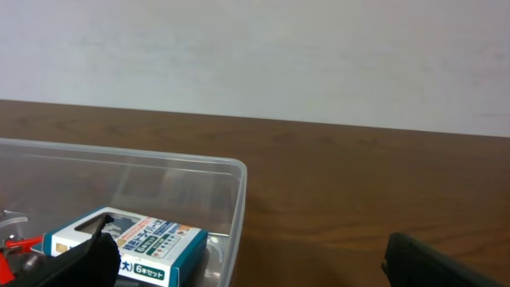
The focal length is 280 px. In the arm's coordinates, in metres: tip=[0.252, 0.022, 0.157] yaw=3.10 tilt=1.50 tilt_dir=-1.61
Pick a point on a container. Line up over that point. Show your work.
Container: pixel (46, 181)
Spot straight below the gripper: below the image
Error right in the image ≈ -0.218 m
Error up in the image ≈ 0.178 m
Image right, in the arm's axes = (cos(yaw), sin(yaw)) = (cos(3.10), sin(3.10)) = (-0.999, 0.042)
Image up, in the arm's axes = (-sin(yaw), cos(yaw)) = (-0.042, -0.999)
Move = error right × image right + error up × image up = -0.218 × (-0.999, 0.042) + 0.178 × (-0.042, -0.999) = (0.210, -0.187) m
New position = tip + move = (0.252, 0.022) + (0.210, -0.187) = (0.462, -0.165) m
Distance to move = √(0.210² + (-0.187)²) = 0.281 m
Lined up to begin with (within 0.02 m)? 0.281 ≥ 0.02, so no
